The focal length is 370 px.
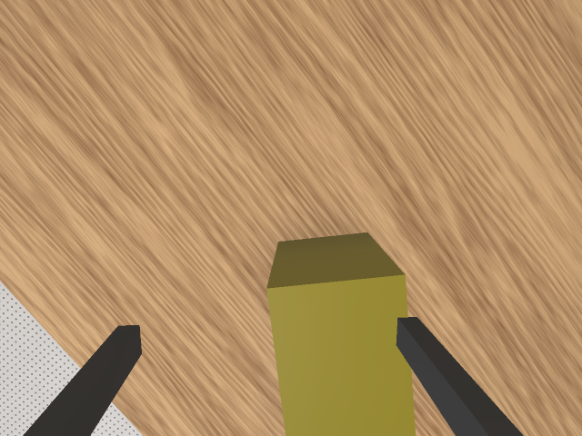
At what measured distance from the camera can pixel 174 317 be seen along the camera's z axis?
248mm

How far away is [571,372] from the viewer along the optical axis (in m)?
0.25

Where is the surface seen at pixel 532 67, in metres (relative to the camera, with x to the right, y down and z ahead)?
(0.142, -0.089, 0.216)

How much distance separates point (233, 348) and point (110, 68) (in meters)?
0.20

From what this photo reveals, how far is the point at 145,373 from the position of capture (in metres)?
0.26

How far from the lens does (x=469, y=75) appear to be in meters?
0.22

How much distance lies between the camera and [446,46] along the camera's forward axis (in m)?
0.22

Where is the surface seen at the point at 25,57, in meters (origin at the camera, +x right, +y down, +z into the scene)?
(-0.161, -0.097, 0.222)

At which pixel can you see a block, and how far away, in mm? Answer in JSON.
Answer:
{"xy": [340, 338], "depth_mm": 157}

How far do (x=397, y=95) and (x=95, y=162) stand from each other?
192 mm

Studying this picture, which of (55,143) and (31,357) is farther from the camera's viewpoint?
(31,357)

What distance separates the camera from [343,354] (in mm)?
158

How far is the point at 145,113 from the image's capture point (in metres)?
0.23

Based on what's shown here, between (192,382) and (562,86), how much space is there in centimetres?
30.3

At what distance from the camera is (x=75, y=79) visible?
0.22 metres

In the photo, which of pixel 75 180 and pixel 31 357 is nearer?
pixel 75 180

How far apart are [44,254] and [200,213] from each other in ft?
0.36
